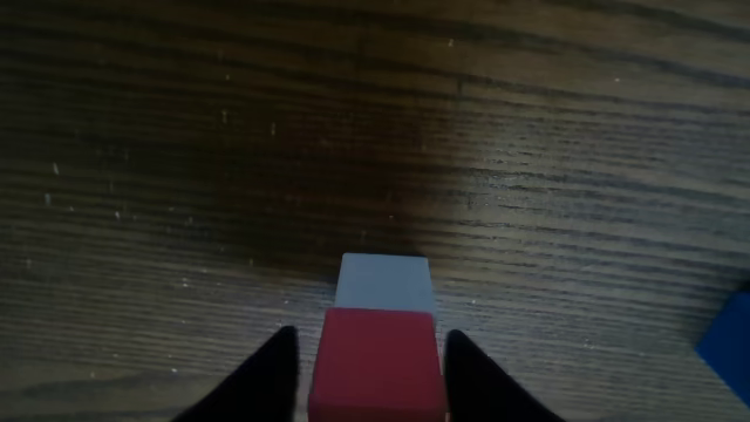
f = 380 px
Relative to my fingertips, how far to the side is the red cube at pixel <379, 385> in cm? right 0.3 cm
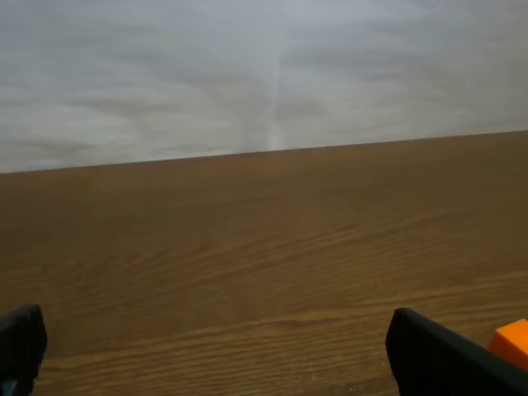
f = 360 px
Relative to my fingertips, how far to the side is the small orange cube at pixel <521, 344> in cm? right 18.6 cm
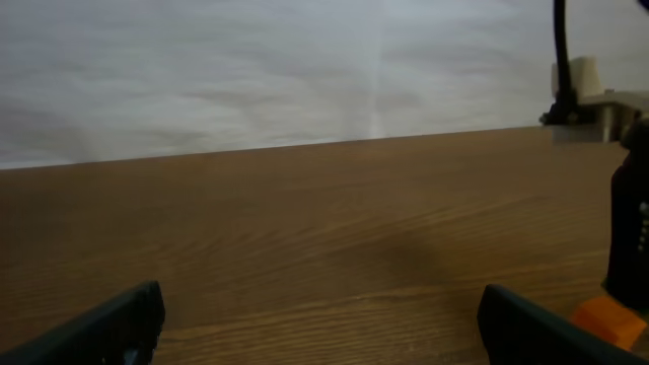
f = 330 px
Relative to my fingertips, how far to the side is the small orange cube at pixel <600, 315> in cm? right 18.8 cm
